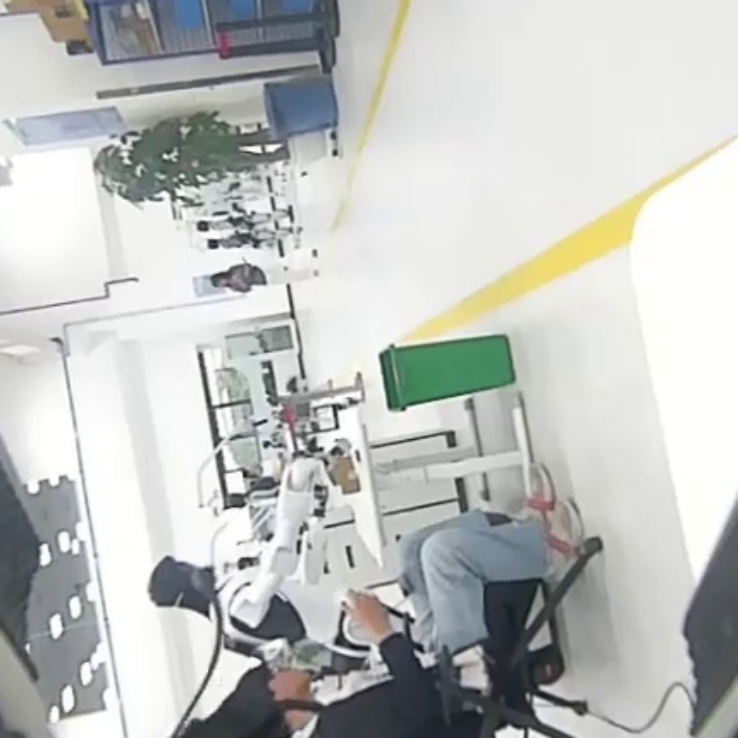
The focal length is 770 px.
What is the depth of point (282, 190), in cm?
646.0
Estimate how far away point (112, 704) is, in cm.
688.9
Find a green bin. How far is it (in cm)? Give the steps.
Pixel: (461, 365)
Endpoints: (382, 380), (511, 361)
Size in the image = √((511 - 382)² + (380 - 361)²) = 130 px
Actual size ≈ 48.8 cm
Distance from the camera = focal length × actual size / size in the image = 770 × 48.8 / 130 = 289.0 cm
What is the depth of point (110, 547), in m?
7.022
